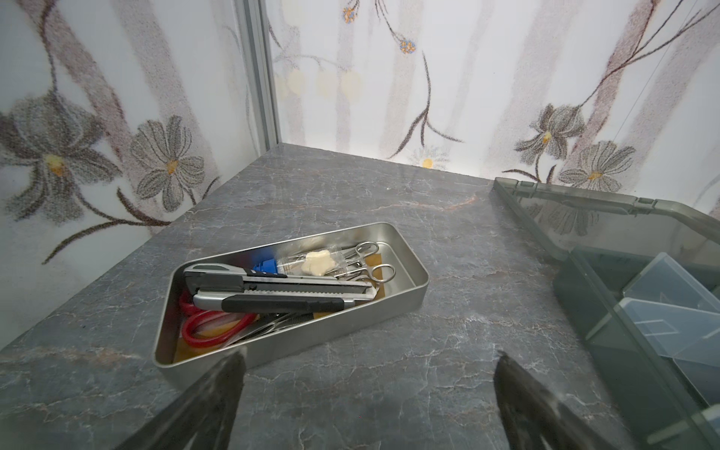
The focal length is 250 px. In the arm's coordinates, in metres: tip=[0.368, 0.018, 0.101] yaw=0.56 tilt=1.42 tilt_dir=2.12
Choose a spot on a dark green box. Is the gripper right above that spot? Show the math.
Dark green box: at (572, 288)
Spot straight below the gripper: below the picture
Error right in the picture ≈ 0.194 m
Error up in the picture ≈ 0.104 m
Picture right, in the arm's axes = (cos(yaw), sin(yaw)) = (cos(0.56), sin(0.56)) = (0.847, 0.531)
Picture up, in the arm's axes = (-sin(yaw), cos(yaw)) = (-0.531, 0.847)
Move = error right * picture right + error up * picture up = 0.194 * (0.847, 0.531) + 0.104 * (-0.531, 0.847) = (0.109, 0.191) m
Target = tip + move = (0.368, 0.018) + (0.109, 0.191) = (0.477, 0.209) m
Distance to move = sqrt(0.109^2 + 0.191^2) = 0.220 m
Lined up (within 0.02 m)? 0.220 >= 0.02, so no
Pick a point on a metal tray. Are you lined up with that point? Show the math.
Metal tray: at (409, 300)
Spot straight below the gripper: below the picture
Error right in the picture ≈ 0.043 m
Error up in the picture ≈ 0.090 m
Picture right, in the arm's axes = (cos(yaw), sin(yaw)) = (cos(0.56), sin(0.56)) = (0.847, 0.531)
Picture up, in the arm's axes = (-sin(yaw), cos(yaw)) = (-0.531, 0.847)
Move = error right * picture right + error up * picture up = 0.043 * (0.847, 0.531) + 0.090 * (-0.531, 0.847) = (-0.011, 0.099) m
Target = tip + move = (0.368, 0.018) + (-0.011, 0.099) = (0.357, 0.117) m
Distance to move = sqrt((-0.011)^2 + 0.099^2) = 0.100 m
Lined up (within 0.02 m)? 0.100 >= 0.02, so no
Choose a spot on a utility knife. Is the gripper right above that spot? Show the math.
Utility knife: at (280, 286)
Spot straight below the gripper: below the picture
Error right in the picture ≈ -0.064 m
Error up in the picture ≈ 0.093 m
Picture right, in the arm's axes = (cos(yaw), sin(yaw)) = (cos(0.56), sin(0.56)) = (0.847, 0.531)
Picture up, in the arm's axes = (-sin(yaw), cos(yaw)) = (-0.531, 0.847)
Move = error right * picture right + error up * picture up = -0.064 * (0.847, 0.531) + 0.093 * (-0.531, 0.847) = (-0.104, 0.045) m
Target = tip + move = (0.368, 0.018) + (-0.104, 0.045) = (0.264, 0.063) m
Distance to move = sqrt((-0.104)^2 + 0.045^2) = 0.113 m
Lined up (within 0.02 m)? 0.113 >= 0.02, so no
